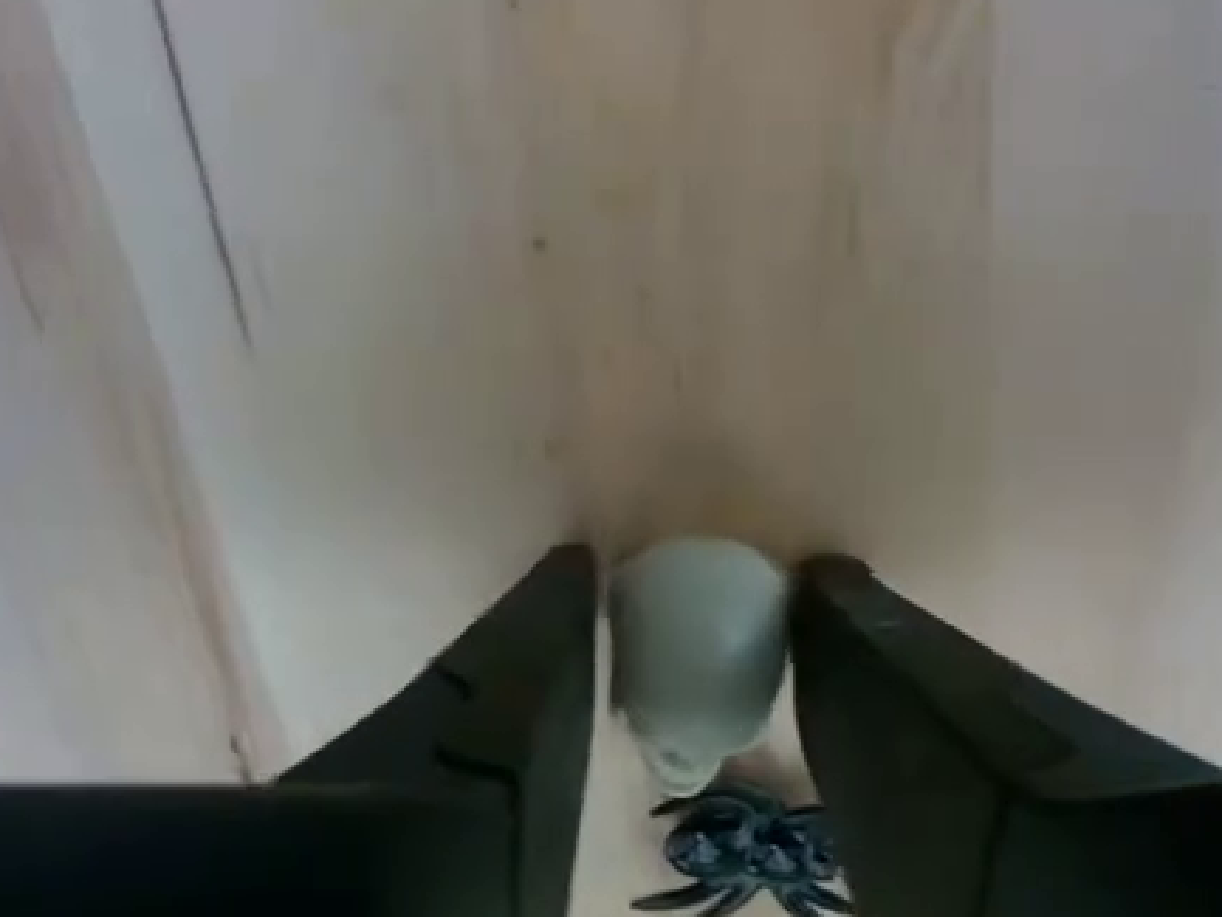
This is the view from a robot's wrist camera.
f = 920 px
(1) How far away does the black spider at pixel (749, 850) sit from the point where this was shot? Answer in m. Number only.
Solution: 0.105
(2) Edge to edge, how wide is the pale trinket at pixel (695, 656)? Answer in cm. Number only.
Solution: 1.7
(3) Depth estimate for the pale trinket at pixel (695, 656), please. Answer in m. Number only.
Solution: 0.091
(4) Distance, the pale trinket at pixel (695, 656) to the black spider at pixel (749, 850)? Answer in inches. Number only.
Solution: 1.2
